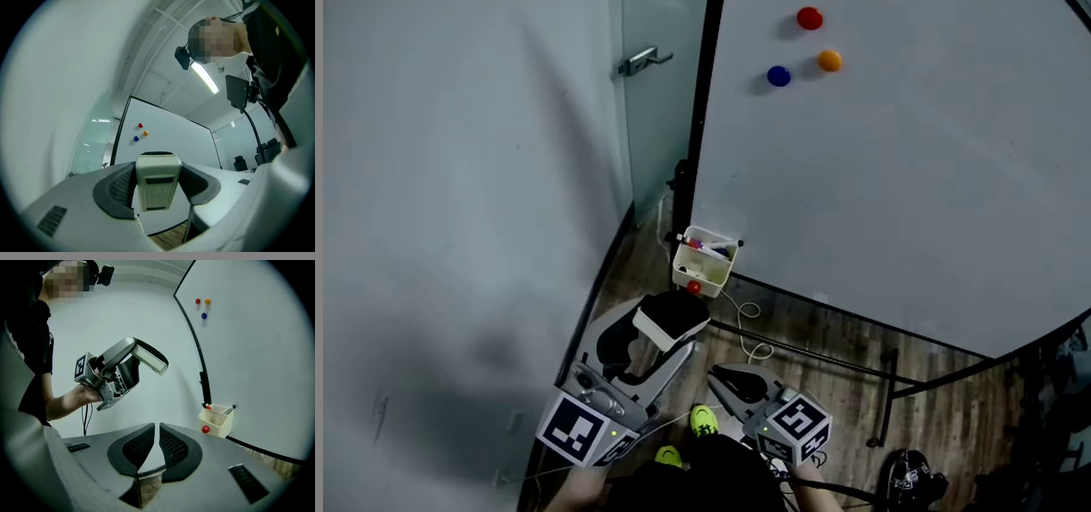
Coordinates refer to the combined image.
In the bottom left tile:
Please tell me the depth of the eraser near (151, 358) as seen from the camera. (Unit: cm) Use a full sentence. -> Relative to the camera, the eraser near (151, 358) sits at a depth of 13.9 centimetres.
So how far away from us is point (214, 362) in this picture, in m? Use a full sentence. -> In camera coordinates, point (214, 362) has a depth of 0.257 metres.
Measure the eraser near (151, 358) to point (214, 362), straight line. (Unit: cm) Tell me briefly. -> Straight-line distance, the eraser near (151, 358) to point (214, 362): 27.9 centimetres.
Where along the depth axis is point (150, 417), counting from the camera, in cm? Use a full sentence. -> The distance between the lens and point (150, 417) is 69.2 centimetres.
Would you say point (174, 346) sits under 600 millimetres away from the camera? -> no
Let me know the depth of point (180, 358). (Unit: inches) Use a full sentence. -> Along the camera's viewing axis, point (180, 358) is 33.2 inches out.
